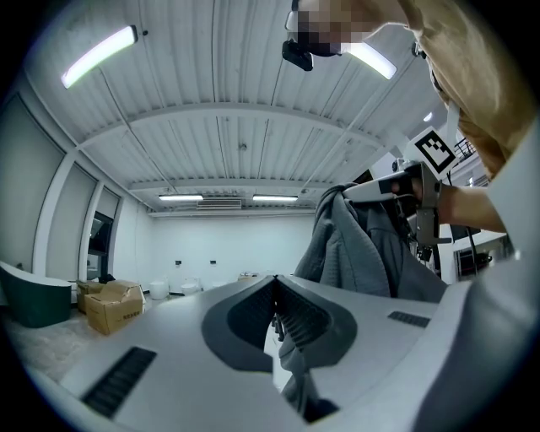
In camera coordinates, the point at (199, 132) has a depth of 157cm.
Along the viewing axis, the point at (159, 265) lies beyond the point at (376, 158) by 104cm.
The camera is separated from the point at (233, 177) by 277cm.
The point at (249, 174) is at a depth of 272cm.
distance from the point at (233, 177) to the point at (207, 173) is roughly 56cm
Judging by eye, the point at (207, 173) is 250cm from the camera.
